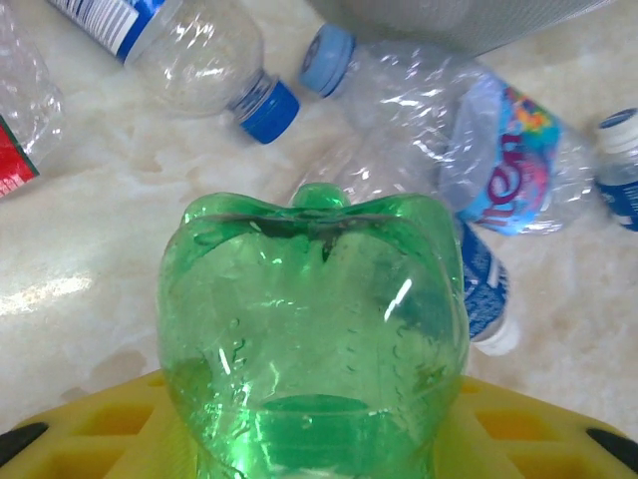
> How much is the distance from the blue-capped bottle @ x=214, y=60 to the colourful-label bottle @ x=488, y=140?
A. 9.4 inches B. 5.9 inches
B. 5.9 inches
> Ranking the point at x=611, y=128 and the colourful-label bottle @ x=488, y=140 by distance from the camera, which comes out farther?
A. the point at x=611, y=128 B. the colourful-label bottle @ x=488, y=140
A. the point at x=611, y=128
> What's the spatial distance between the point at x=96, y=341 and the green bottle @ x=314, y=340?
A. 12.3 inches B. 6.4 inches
B. 6.4 inches
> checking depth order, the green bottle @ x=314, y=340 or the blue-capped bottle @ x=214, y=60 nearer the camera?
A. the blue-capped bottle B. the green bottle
B. the green bottle
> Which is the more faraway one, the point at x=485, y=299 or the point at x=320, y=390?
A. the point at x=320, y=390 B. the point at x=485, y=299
B. the point at x=485, y=299
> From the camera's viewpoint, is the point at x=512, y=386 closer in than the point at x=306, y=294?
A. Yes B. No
B. No
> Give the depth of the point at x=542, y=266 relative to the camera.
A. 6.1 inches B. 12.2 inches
B. 12.2 inches
